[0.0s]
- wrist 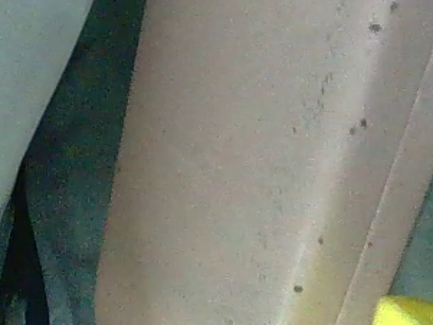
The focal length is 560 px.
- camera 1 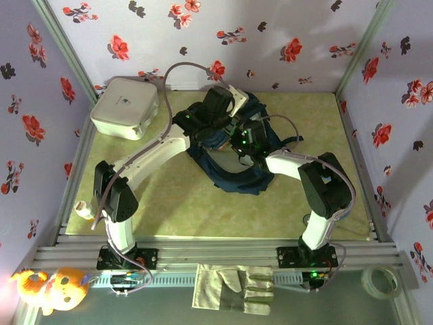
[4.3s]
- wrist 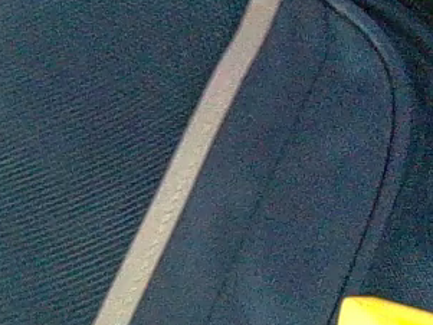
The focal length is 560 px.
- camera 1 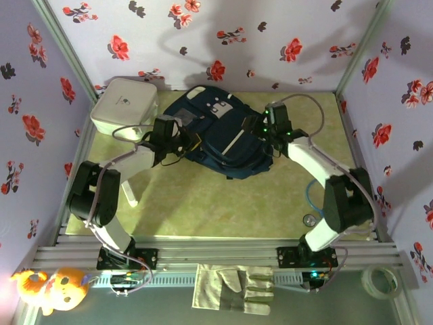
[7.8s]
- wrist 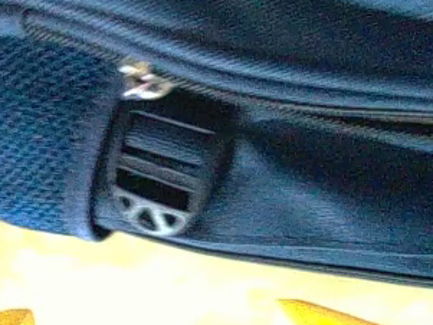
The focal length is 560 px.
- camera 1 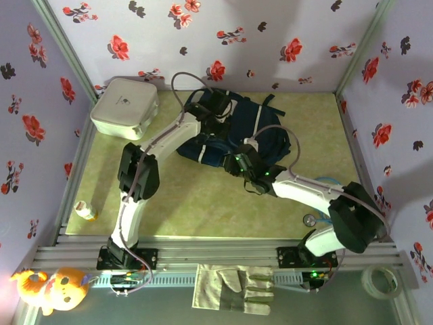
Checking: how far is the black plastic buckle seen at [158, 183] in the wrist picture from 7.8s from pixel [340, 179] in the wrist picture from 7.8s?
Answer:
0.048 metres
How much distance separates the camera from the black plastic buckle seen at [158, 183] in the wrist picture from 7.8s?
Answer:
0.155 metres
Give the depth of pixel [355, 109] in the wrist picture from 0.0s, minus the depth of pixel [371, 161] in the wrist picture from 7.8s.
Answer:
-0.069 metres
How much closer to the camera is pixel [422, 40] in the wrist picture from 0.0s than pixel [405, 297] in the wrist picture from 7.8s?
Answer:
0.100 metres
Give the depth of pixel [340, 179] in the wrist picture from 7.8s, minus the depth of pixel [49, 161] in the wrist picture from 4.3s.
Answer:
-0.032 metres
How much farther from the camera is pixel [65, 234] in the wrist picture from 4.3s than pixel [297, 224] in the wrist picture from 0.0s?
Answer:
0.090 metres
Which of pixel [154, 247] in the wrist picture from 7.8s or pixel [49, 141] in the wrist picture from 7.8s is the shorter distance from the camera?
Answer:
pixel [49, 141] in the wrist picture from 7.8s
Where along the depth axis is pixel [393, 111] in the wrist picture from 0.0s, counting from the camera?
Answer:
0.086 metres
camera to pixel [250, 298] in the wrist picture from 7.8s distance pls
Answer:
0.197 metres
